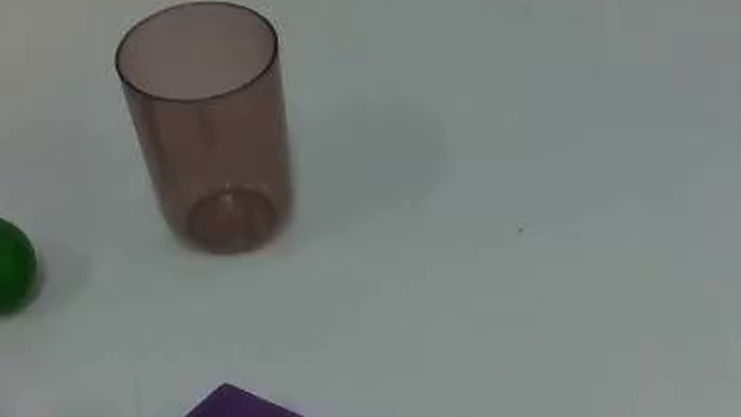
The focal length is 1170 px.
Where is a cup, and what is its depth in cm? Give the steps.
Location: (199, 60)
Edge pixels: (192, 2), (216, 252)
Span in pixels = sqrt((216 - 192)^2 + (252 - 2)^2) = 251 px
Physical span: about 11.1 cm
Distance from the camera = focal length * physical span / span in pixels = 1170 * 11.1 / 251 = 51.7 cm
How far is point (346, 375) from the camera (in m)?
0.503
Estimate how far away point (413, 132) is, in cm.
60.9
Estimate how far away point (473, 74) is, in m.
0.638
